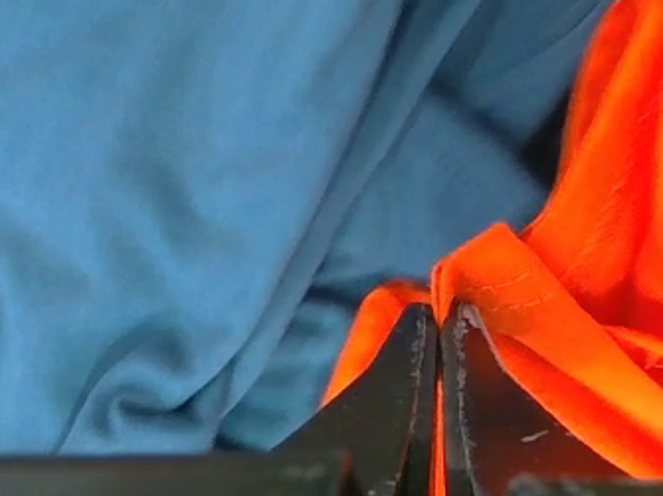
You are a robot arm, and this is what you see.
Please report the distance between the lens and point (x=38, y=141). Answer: 17.5 cm from the camera.
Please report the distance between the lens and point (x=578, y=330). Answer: 14.6 cm from the camera.
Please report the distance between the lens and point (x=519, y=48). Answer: 15.1 cm from the camera.
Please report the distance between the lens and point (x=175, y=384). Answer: 17.6 cm from the camera.
